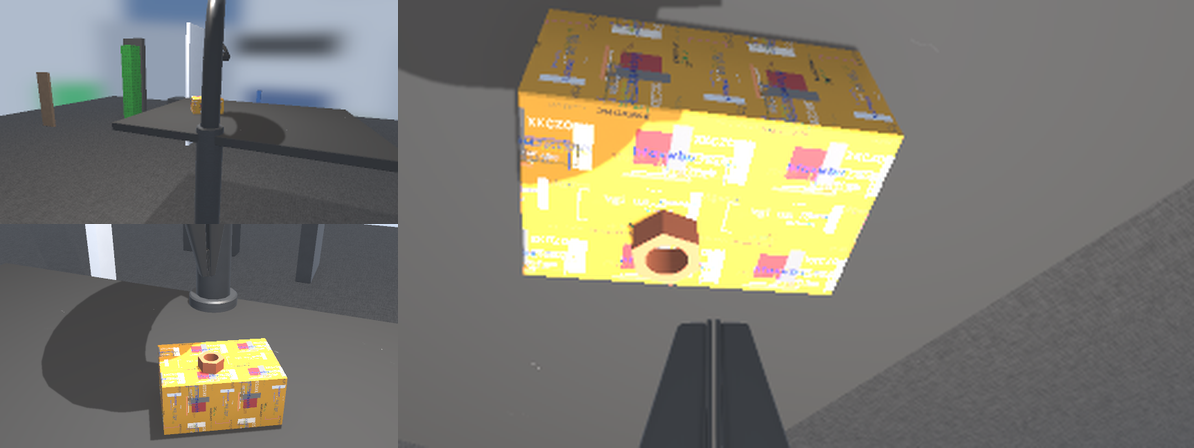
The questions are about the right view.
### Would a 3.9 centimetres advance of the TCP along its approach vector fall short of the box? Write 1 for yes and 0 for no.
1

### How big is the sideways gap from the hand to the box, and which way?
Left 0.5 centimetres.

